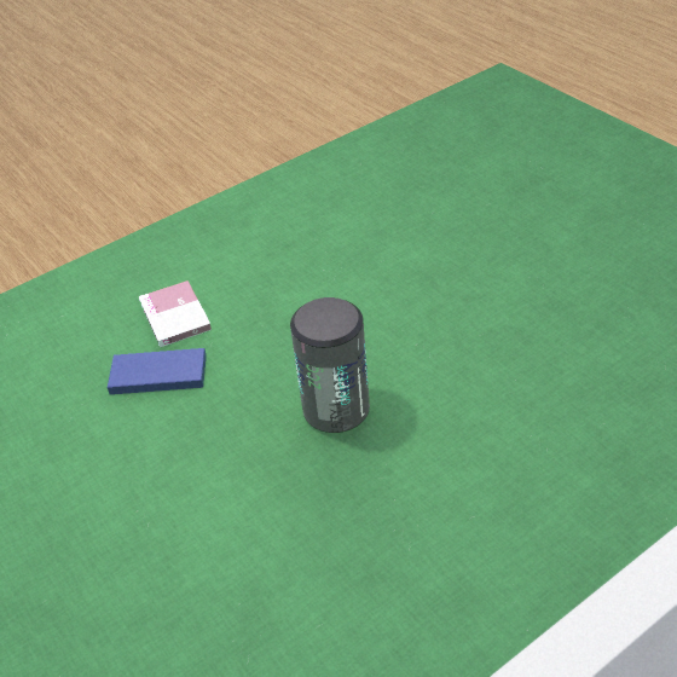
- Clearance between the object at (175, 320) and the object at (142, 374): 18 millimetres
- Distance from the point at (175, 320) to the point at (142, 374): 84 millimetres
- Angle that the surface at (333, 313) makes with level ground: 0 degrees
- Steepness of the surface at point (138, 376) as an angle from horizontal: 0 degrees
